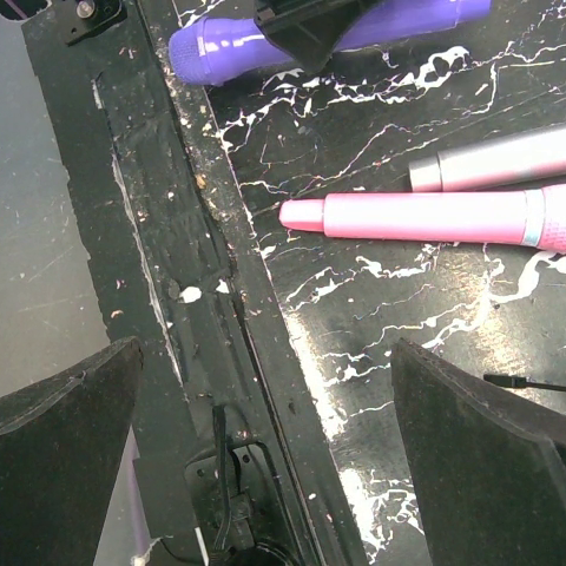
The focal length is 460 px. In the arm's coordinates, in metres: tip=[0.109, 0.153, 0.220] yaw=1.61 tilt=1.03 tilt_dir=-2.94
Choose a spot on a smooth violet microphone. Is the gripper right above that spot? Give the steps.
Smooth violet microphone: pixel (211, 52)
Going straight down, the gripper lands at: (340, 353)
Gap right in the picture ≈ -0.084 m
Gap up in the picture ≈ 0.223 m
Picture right, in the arm's axes = (cos(yaw), sin(yaw)) = (cos(1.61), sin(1.61)) = (-0.039, 0.999)
Picture up, in the arm's axes = (-sin(yaw), cos(yaw)) = (-0.999, -0.039)
Move = gap right × picture right + gap up × picture up = -0.084 × (-0.039, 0.999) + 0.223 × (-0.999, -0.039) = (-0.220, -0.093) m
Goal = tip + move = (0.109, 0.153) + (-0.220, -0.093) = (-0.111, 0.060) m
Length of the move = √((-0.220)² + (-0.093)²) = 0.239 m
Lined up (within 0.02 m)? 0.239 ≥ 0.02, so no
